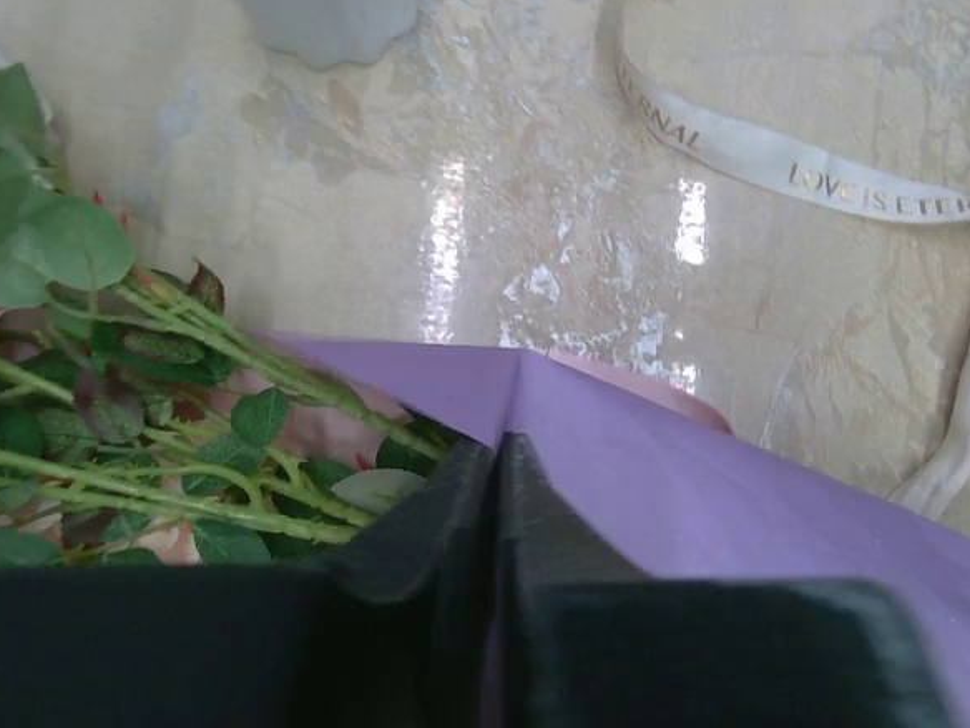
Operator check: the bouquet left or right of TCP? left
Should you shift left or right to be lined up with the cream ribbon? right
